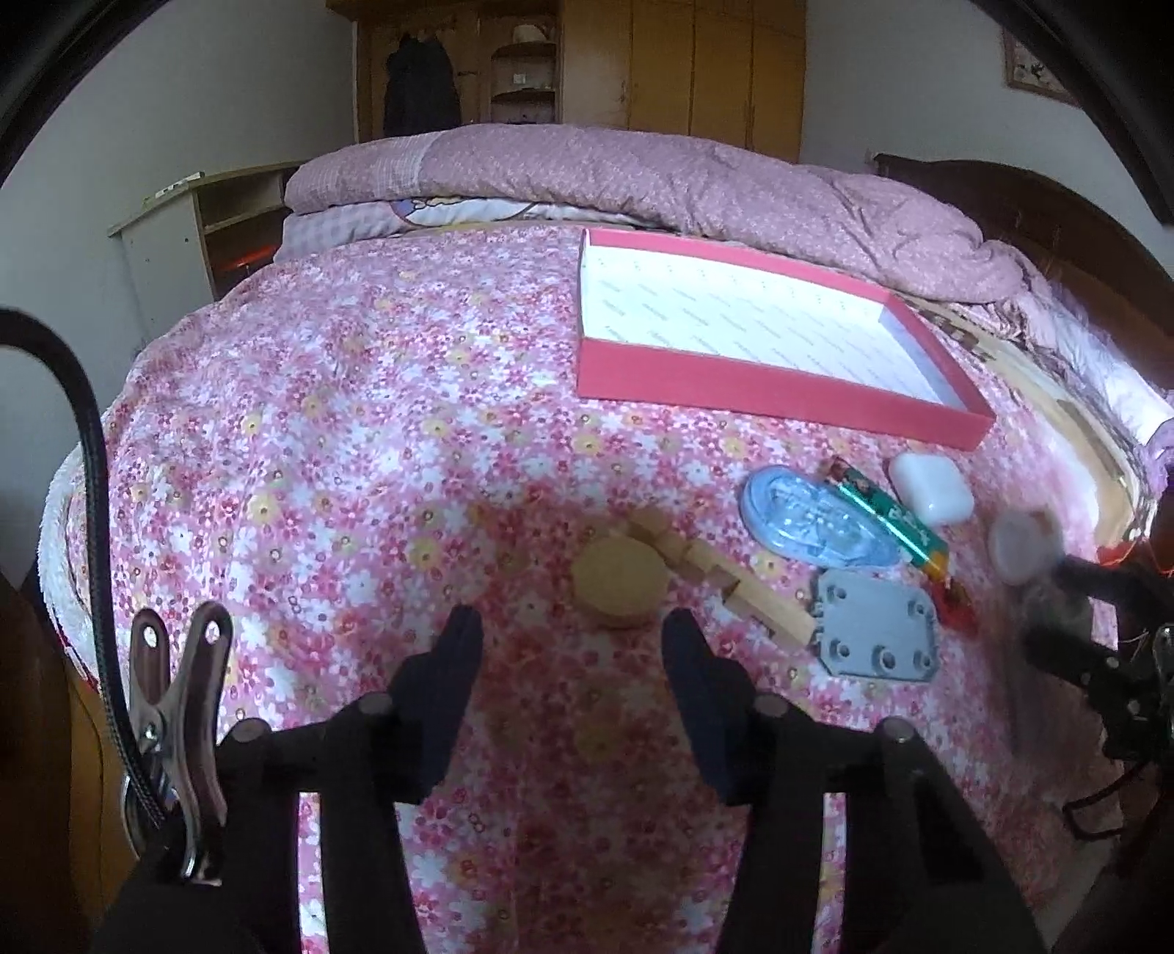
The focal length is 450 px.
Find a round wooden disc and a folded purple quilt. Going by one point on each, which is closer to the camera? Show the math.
Round wooden disc: pixel (620, 580), depth ≈ 14.4 cm
Folded purple quilt: pixel (660, 175), depth ≈ 62.1 cm
Comparison: 14.4 < 62.1
Closer: round wooden disc
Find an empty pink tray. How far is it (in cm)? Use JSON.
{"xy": [778, 386], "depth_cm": 19.2}
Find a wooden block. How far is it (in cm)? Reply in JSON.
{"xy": [739, 593], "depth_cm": 14.4}
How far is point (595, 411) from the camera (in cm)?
20.6
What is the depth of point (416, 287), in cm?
28.3
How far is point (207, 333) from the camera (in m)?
0.259
